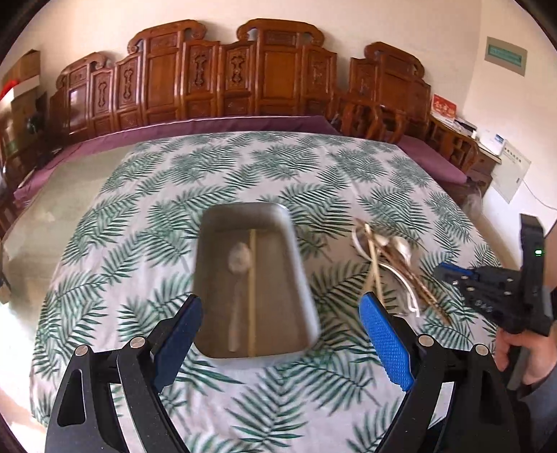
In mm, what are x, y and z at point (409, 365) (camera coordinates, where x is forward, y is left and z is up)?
(60, -49, -51)

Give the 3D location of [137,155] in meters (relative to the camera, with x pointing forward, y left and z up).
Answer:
(0.530, 0.410, 0.210)

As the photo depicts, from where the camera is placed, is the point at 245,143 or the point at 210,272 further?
the point at 245,143

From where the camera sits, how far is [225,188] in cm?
42.9

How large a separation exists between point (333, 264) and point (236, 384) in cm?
20.9

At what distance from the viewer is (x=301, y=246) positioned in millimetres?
334

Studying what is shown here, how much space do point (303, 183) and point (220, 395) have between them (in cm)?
40.8

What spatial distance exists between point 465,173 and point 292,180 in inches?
52.05

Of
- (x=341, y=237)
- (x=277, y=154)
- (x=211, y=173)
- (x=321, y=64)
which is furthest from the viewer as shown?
(x=321, y=64)

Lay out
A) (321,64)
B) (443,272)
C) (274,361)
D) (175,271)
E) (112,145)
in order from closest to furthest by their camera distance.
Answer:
(274,361) → (443,272) → (175,271) → (112,145) → (321,64)

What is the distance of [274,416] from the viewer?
16.1 cm

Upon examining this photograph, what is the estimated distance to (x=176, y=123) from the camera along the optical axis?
3.462 ft

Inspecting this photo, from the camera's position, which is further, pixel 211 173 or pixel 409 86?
pixel 409 86

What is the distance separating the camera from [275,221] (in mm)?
334

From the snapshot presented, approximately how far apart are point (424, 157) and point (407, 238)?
92.9 centimetres

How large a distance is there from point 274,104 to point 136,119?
87.3 centimetres

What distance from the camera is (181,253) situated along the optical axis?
11.96 inches

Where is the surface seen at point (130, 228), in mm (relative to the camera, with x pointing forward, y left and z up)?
(330, 262, 0)

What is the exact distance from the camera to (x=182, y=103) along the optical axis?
1.078 meters

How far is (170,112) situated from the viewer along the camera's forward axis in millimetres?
1093

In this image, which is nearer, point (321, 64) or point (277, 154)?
point (277, 154)

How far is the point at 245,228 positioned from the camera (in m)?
0.341

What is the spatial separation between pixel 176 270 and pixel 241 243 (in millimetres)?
103
